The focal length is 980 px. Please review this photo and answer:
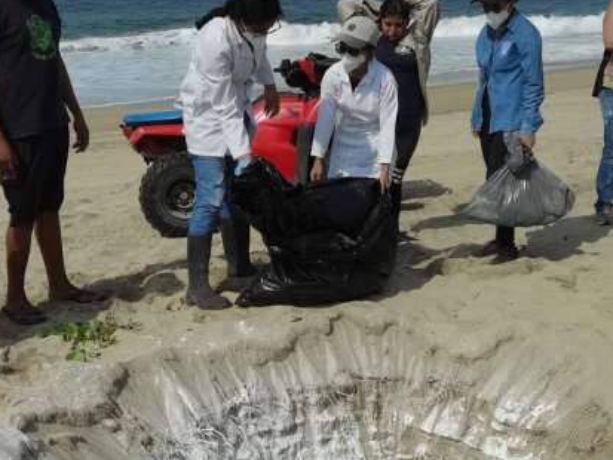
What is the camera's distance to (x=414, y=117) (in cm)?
623

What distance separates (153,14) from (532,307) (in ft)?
143

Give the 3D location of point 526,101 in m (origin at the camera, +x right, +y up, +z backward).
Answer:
(1.28, 0.75, -5.68)

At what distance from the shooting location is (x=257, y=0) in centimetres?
487

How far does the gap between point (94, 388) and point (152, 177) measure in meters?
2.93

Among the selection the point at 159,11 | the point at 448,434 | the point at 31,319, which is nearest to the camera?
the point at 448,434

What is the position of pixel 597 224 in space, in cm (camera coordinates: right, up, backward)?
(201, 4, -670)

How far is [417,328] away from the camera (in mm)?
4798

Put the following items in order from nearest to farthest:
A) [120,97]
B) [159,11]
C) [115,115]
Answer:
[115,115]
[120,97]
[159,11]

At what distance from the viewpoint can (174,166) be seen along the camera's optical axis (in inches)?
272

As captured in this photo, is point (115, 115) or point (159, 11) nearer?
point (115, 115)

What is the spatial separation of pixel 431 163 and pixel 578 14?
3316 centimetres

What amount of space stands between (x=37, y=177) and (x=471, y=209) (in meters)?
2.44

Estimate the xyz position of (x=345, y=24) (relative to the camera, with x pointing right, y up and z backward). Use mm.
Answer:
(210, 1114, -5303)

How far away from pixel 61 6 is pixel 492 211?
52.1m

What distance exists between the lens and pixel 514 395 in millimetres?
4366

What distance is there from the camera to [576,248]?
6160mm

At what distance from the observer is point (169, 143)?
718 cm

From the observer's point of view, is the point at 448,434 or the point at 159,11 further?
the point at 159,11

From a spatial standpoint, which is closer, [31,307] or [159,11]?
[31,307]

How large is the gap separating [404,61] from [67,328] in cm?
265

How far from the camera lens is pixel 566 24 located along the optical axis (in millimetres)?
34890

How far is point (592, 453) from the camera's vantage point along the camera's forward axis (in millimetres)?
3973
